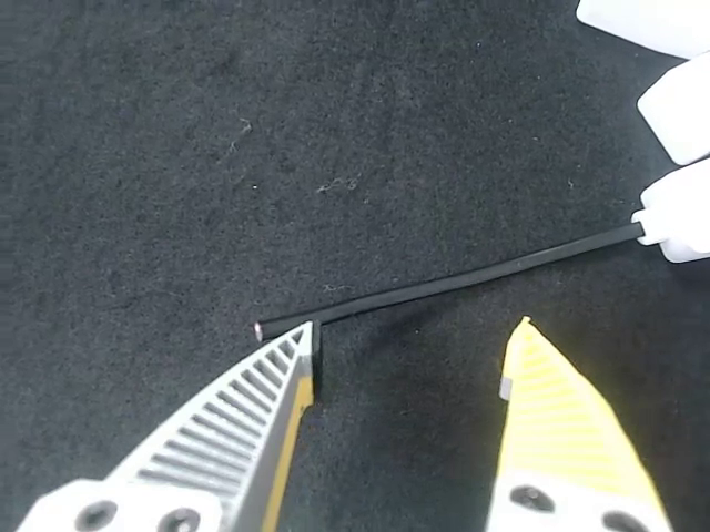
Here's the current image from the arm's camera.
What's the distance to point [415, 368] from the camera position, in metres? 0.162 metres.
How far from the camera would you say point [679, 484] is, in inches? 6.1 inches.
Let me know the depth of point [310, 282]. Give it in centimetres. 16.9 centimetres.
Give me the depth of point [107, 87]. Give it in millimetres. 185 millimetres.
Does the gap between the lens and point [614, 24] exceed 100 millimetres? Yes.
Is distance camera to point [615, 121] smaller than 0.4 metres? Yes.
